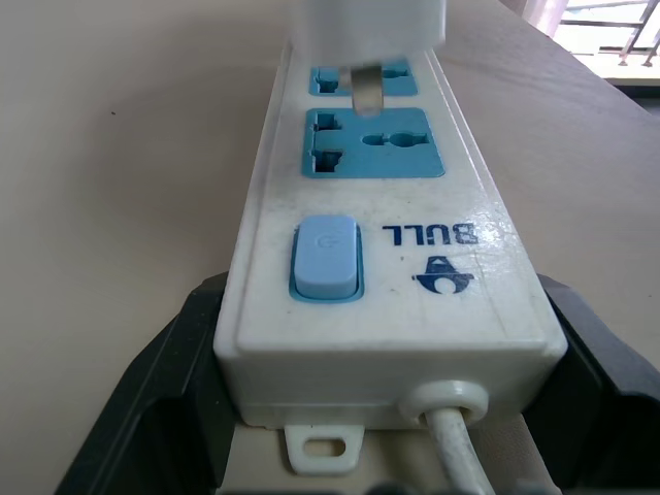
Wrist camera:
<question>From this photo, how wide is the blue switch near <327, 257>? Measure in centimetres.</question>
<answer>Around 1.1 cm, I'd say.</answer>
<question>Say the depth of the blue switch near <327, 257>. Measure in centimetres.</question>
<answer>Roughly 7.5 cm.</answer>
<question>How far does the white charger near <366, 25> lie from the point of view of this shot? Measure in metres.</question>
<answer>About 0.063 m from the camera.</answer>
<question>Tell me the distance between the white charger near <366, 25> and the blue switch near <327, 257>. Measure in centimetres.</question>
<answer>Looks like 3.9 cm.</answer>
